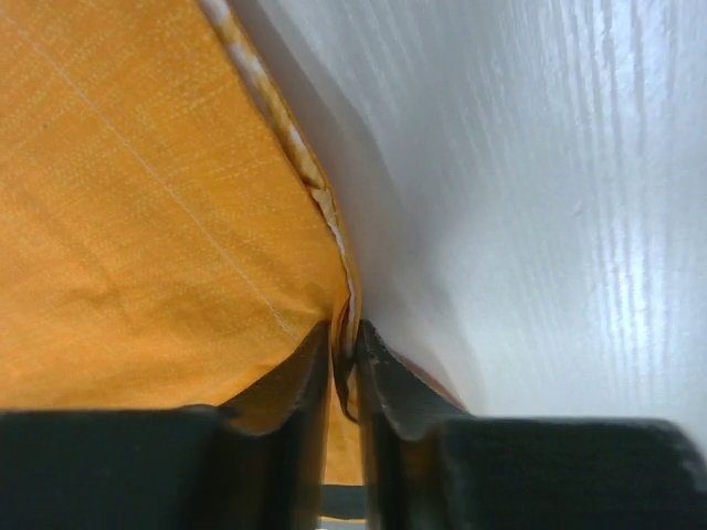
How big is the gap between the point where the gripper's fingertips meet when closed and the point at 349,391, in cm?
2.3

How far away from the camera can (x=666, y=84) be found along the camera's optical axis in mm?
82

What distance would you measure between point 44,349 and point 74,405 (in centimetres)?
5.2

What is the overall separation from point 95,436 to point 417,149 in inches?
3.49

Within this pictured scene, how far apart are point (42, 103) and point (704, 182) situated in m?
0.165

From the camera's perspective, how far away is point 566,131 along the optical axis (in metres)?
0.093

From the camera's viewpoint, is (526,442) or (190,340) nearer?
(526,442)

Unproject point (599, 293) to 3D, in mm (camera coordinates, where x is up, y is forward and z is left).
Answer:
(-7, 123, -70)

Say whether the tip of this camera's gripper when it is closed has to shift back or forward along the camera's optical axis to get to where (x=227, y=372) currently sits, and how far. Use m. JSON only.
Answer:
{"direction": "forward", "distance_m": 0.032}

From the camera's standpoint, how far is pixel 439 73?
3.53 inches

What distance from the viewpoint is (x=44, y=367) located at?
21.5 centimetres

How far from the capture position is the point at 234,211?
128 millimetres

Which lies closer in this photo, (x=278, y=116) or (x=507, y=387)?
(x=278, y=116)

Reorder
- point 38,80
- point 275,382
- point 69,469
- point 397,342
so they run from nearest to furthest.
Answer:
point 69,469
point 275,382
point 38,80
point 397,342

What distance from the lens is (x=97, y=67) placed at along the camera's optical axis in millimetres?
106

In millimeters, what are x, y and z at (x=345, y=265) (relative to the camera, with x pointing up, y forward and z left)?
(1, 130, 2)

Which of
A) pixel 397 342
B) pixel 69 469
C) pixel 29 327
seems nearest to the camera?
pixel 69 469

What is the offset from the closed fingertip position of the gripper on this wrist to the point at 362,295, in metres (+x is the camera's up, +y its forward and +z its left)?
(0.011, -0.005, -0.007)

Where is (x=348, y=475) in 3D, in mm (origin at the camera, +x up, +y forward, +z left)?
(-96, 201, 2)

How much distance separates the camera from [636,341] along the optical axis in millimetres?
133

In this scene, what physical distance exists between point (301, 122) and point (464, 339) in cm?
9.1

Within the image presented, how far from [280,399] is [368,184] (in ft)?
0.193

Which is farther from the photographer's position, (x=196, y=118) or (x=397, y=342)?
(x=397, y=342)

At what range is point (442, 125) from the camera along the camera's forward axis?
0.097m

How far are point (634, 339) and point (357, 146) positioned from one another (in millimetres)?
104

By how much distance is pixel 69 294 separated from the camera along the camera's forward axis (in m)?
0.172

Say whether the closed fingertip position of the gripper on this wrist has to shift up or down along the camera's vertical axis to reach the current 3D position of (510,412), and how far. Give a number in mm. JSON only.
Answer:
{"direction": "down", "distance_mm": 39}
